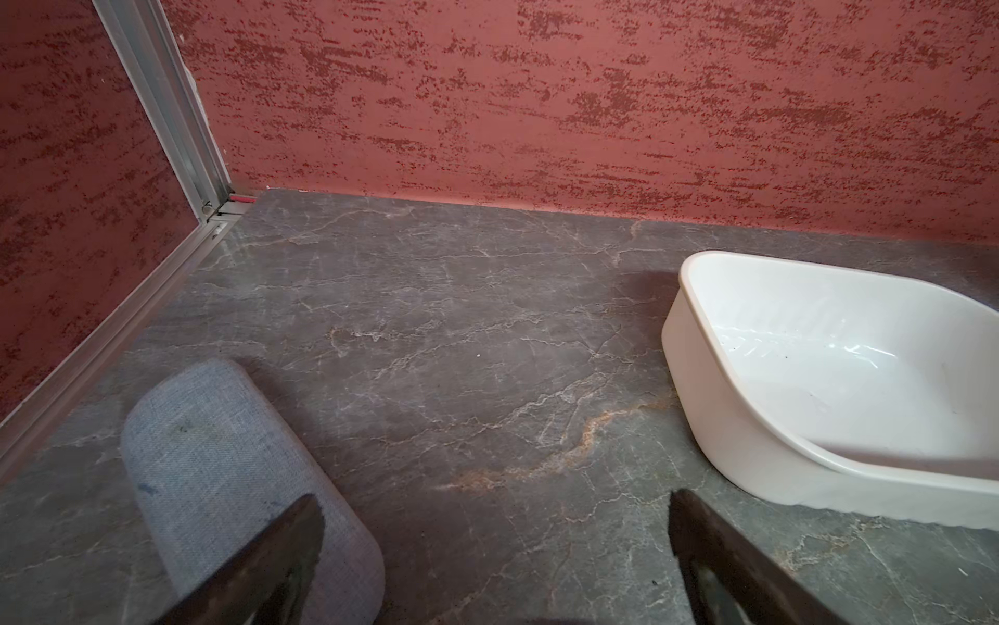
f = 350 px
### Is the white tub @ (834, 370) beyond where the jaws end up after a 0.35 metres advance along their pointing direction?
no

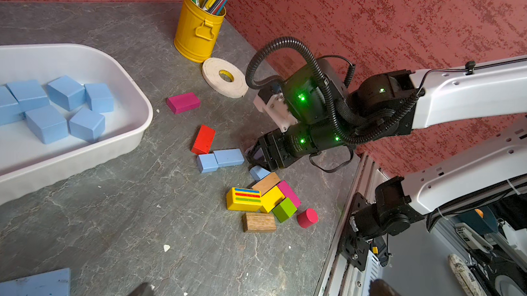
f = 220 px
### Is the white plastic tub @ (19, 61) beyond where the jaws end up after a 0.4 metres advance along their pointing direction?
no

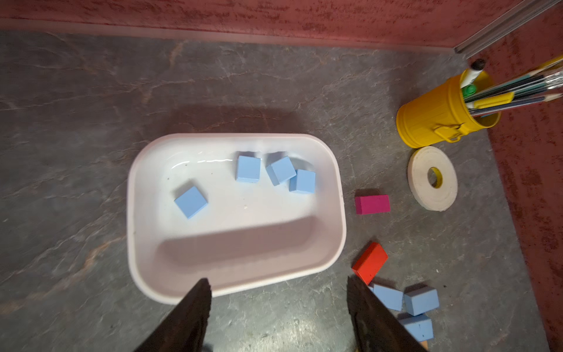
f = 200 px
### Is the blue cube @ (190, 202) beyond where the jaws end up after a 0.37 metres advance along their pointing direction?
no

